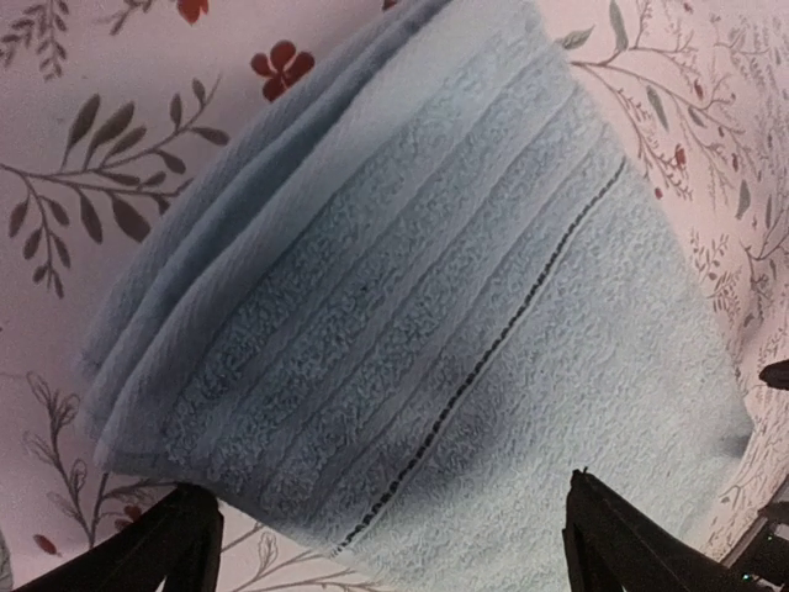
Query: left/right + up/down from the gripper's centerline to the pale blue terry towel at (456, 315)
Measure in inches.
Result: 0.6 inches to the right / 1.4 inches up
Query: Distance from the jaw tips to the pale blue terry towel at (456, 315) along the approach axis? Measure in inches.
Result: approx. 1.1 inches
